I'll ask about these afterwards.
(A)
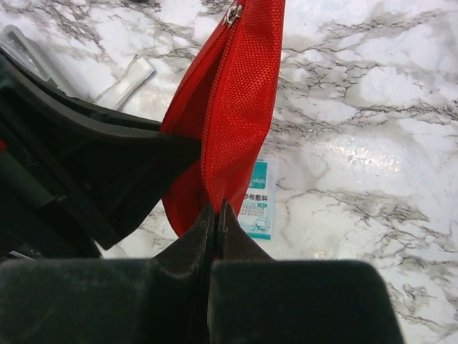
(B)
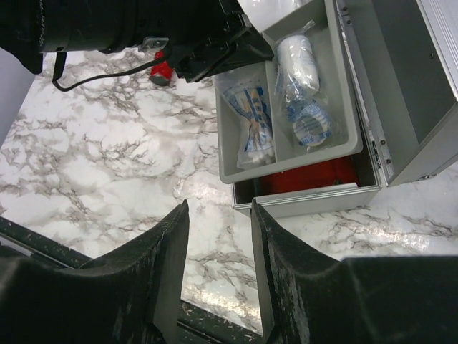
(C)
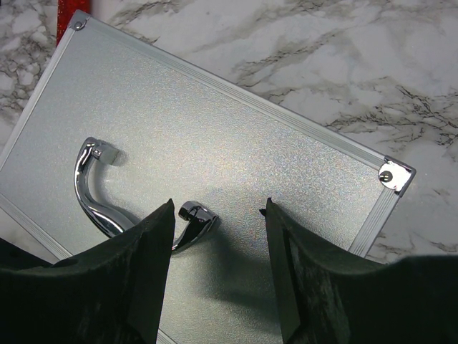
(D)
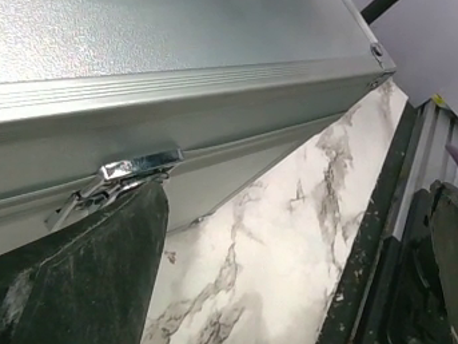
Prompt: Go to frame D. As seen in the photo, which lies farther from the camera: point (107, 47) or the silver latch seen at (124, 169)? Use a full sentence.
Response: Looking at point (107, 47) and the silver latch seen at (124, 169), the one further back is the silver latch seen at (124, 169).

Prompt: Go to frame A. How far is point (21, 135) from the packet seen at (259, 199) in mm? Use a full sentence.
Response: The packet seen at (259, 199) lies at a distance from point (21, 135) of about 262mm.

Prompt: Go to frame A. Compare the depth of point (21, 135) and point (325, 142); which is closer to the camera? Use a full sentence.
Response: Measured from the camera, the closer of point (21, 135) and point (325, 142) is point (21, 135).

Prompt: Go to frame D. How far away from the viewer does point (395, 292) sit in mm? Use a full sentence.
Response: The range from the camera to point (395, 292) is 404mm.

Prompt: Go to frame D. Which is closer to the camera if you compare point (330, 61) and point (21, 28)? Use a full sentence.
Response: Point (330, 61) and point (21, 28) differ in depth, and the closer of them is point (21, 28).

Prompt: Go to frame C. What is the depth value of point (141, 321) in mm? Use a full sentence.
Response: Point (141, 321) has a depth from the camera of 94mm.

